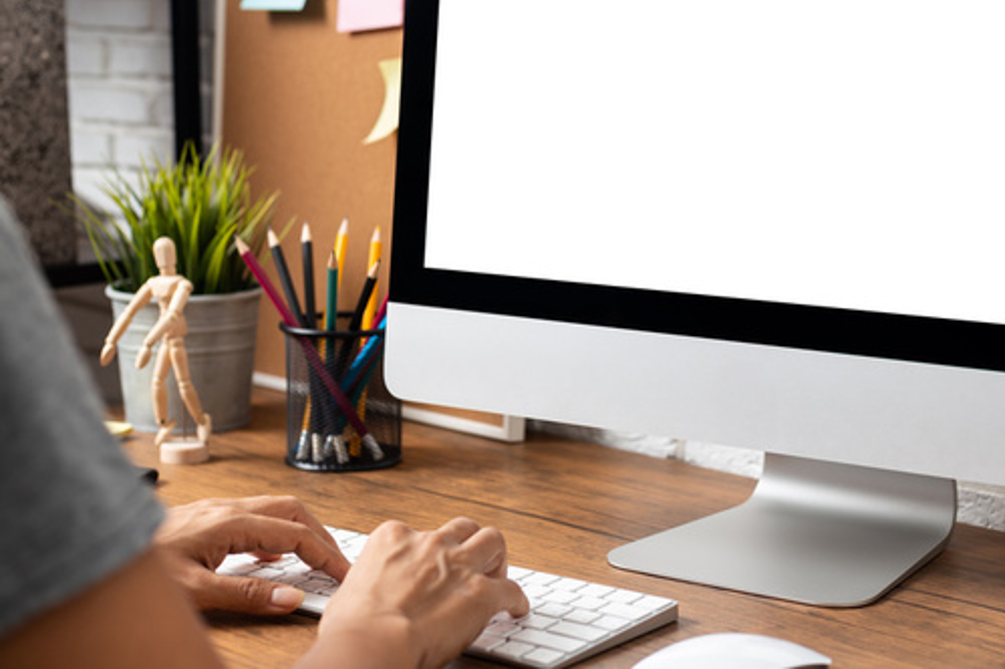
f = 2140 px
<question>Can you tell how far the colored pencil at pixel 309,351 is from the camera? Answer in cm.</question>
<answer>153.8 cm</answer>
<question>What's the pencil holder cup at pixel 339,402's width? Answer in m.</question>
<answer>0.073 m</answer>
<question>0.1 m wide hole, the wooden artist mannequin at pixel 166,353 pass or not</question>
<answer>yes</answer>
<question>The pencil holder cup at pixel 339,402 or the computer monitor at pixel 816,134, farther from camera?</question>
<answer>the pencil holder cup</answer>
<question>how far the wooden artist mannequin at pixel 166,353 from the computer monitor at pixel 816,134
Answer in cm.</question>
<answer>56.0 cm</answer>
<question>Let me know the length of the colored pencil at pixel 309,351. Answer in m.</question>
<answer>0.188 m</answer>
